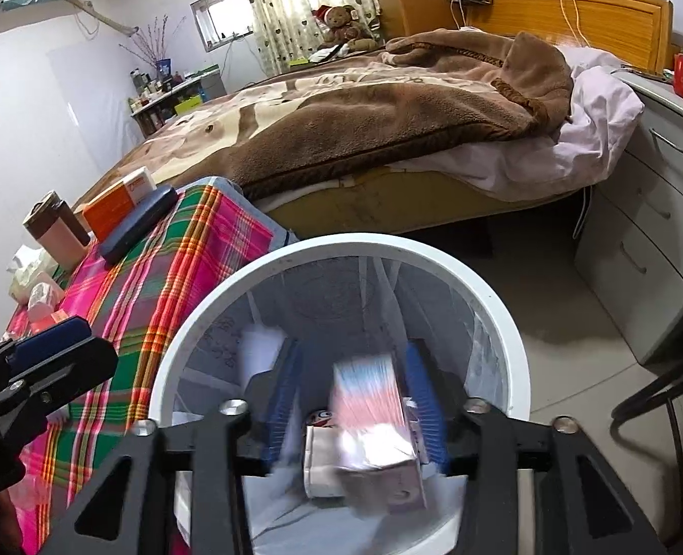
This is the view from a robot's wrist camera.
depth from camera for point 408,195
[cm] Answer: 59.3cm.
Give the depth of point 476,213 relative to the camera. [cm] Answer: 60.2cm.
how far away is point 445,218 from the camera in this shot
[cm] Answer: 62.0cm.
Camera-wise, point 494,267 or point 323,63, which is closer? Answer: Point 494,267.
